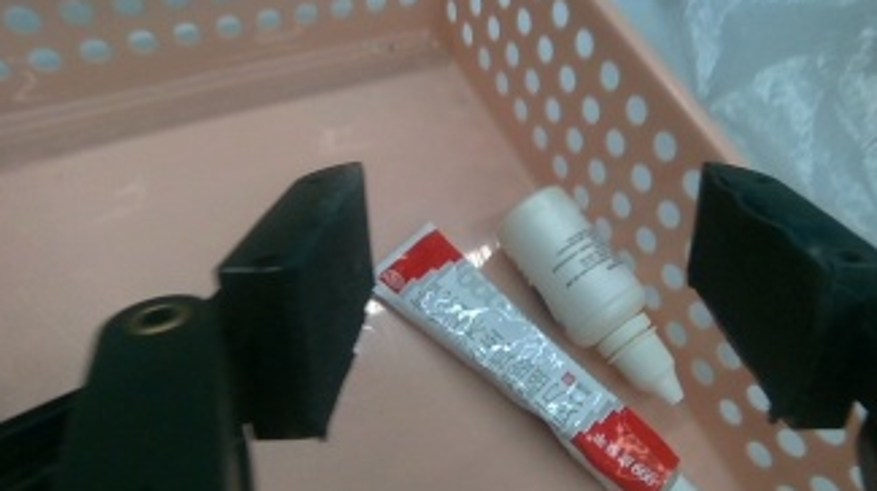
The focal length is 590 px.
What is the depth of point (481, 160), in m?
0.239
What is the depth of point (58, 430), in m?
0.065
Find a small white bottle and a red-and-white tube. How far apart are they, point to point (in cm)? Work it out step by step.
Small white bottle: at (592, 290), depth ≈ 19.0 cm
Red-and-white tube: at (433, 284), depth ≈ 19.8 cm
Offset across the image ≈ 5.2 cm
Depth offset = 19.8 - 19.0 = 0.8 cm
Distance = sqrt(offset across the image^2 + depth offset^2) = sqrt(5.2^2 + 0.8^2) = 5.3 cm
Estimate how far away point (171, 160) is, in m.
0.209
